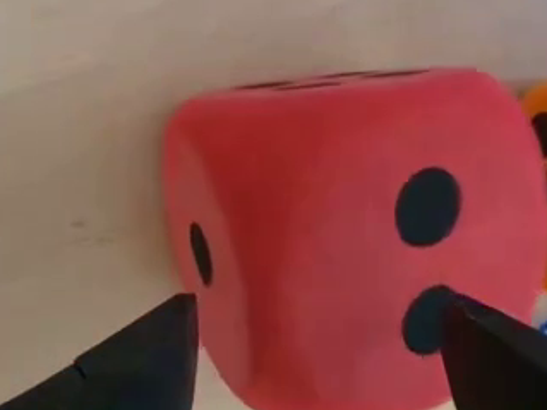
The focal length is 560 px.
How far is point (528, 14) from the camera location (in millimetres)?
253

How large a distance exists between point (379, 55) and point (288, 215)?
0.125 meters

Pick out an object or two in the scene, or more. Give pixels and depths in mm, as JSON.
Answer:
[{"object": "red die", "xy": [352, 251], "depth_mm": 125}]

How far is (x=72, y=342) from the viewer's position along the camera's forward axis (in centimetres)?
19.3

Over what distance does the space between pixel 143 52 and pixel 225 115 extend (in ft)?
0.181

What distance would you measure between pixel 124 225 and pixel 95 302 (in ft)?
0.096

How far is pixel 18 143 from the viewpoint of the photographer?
0.558ft

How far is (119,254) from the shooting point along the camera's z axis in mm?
193

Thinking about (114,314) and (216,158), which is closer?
(216,158)

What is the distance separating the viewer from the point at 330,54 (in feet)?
0.698

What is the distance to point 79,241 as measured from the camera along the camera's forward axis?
186 mm

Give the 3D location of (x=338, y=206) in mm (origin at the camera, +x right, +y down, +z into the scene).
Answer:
(14, 0, 122)

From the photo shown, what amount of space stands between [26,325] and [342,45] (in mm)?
152

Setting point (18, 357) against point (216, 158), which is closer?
point (216, 158)

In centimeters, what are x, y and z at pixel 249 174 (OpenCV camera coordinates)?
(-0.6, -0.7, 12.8)

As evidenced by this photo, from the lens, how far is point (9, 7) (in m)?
0.161

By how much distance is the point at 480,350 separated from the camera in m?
0.089

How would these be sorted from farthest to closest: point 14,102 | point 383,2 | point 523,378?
point 383,2 → point 14,102 → point 523,378
